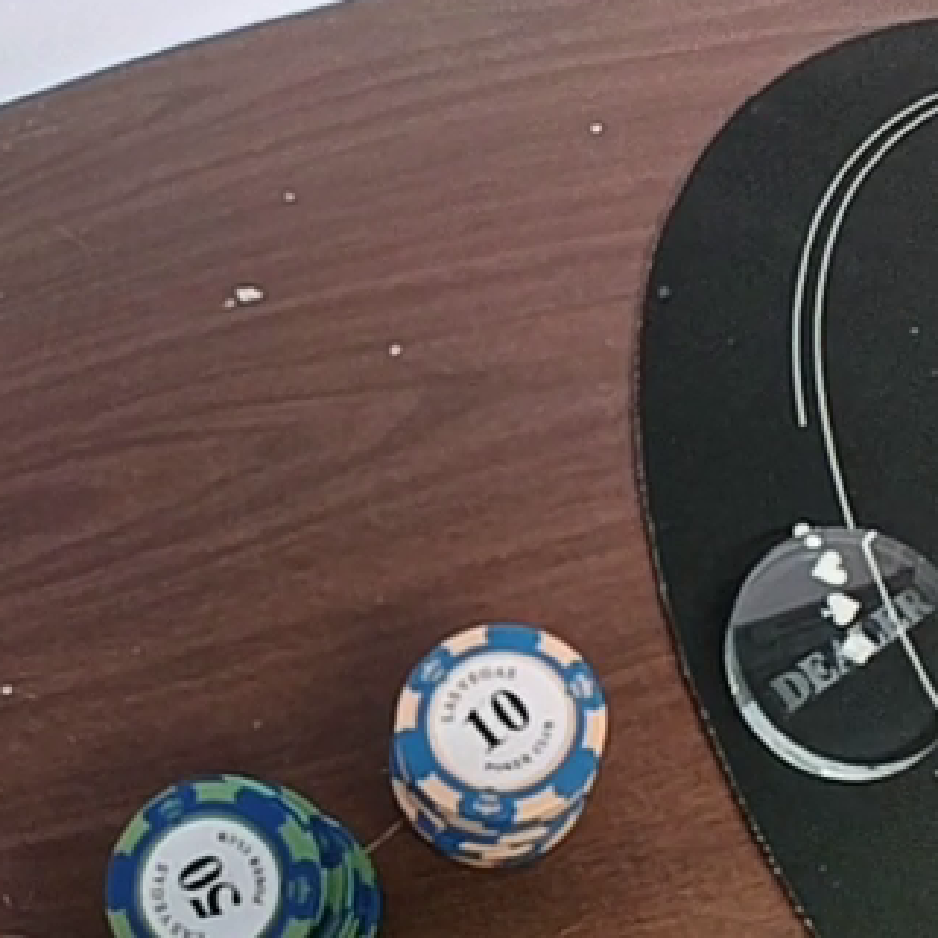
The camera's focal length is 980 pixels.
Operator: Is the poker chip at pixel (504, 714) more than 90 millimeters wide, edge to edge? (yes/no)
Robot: no
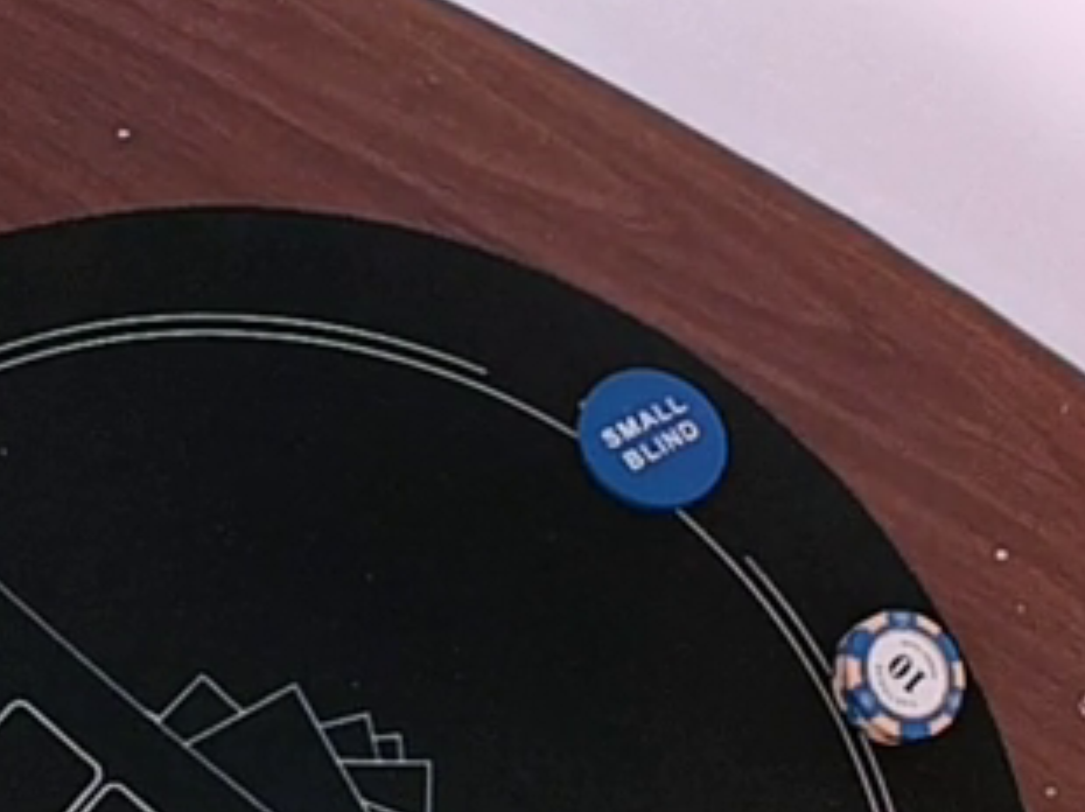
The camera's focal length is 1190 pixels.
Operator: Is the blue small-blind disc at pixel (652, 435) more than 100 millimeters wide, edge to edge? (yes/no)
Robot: no
